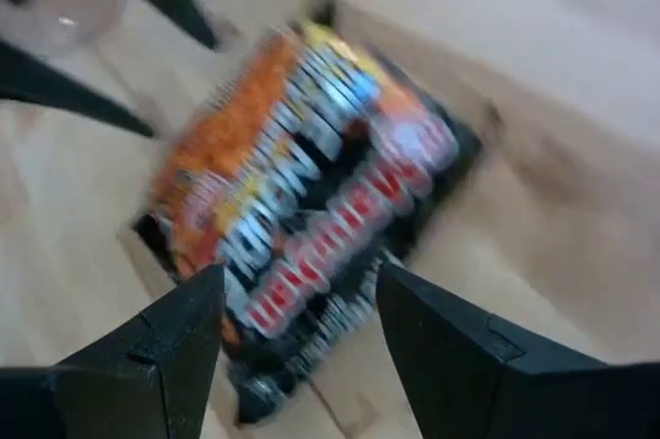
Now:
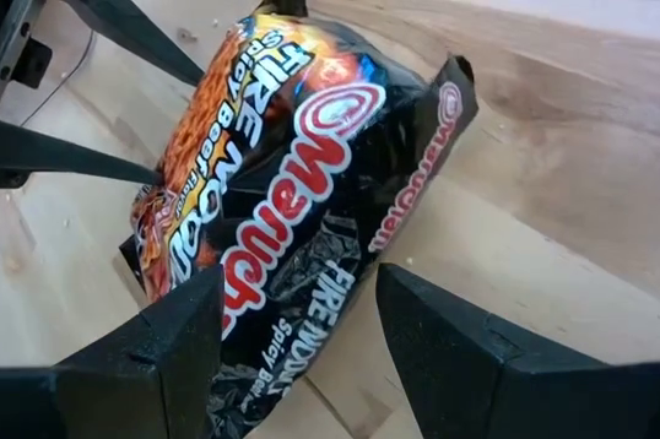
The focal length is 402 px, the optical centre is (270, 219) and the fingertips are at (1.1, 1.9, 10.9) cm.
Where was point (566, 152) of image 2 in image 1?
[572, 227]
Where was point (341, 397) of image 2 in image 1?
[337, 398]
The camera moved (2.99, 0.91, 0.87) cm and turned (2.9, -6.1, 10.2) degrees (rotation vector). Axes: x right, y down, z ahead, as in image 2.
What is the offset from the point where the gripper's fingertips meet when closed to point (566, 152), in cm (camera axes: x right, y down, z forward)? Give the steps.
In image 1: (572, 227)
Lens distortion: small
Corrected for the turn = (572, 227) rotated by (-2.9, 6.1, -10.2) degrees = (643, 186)
Parallax in x = 643 - 566 = 77 px
Pixels from centre = 643 - 270 = 373 px
Depth = (focal length · move right - pixels from centre · move ahead) / parallax = (402 · 2.99 - 373 · 0.87) / 77 = (1201.98 - 324.51) / 77 = 877.47 / 77 = 11.4 cm
Right of the camera = (x - centre x) · depth / focal length = (566 - 270) · 11.4 / 402 = 8.4 cm
Down from the camera = (y - centre y) · depth / focal length = (152 - 219) · 11.4 / 402 = -1.9 cm
Offset = (right, down, depth) - fingertips = (8.4, -1.9, 11.4) - (1.1, 1.9, 10.9) = (7.3, -3.8, 0.5) cm
If I closed now, would that point be between the fingertips? no
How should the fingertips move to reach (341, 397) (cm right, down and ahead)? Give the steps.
In image 1: (337, 398)
Lens distortion: small
Corrected for the turn = (337, 398) rotated by (-2.9, 6.1, -10.2) degrees = (418, 409)
Parallax in x = 418 - 341 = 77 px
Pixels from centre = 418 - 270 = 148 px
Depth = (focal length · move right - pixels from centre · move ahead) / parallax = (402 · 2.99 - 148 · 0.87) / 77 = (1201.98 - 128.76) / 77 = 1073.22 / 77 = 13.9 cm
Right of the camera = (x - centre x) · depth / focal length = (341 - 270) · 13.9 / 402 = 2.5 cm
Down from the camera = (y - centre y) · depth / focal length = (397 - 219) · 13.9 / 402 = 6.2 cm
Offset = (right, down, depth) - fingertips = (2.5, 6.2, 13.9) - (1.1, 1.9, 10.9) = (1.4, 4.3, 3.0) cm
If I closed now, would that point be between the fingertips? no
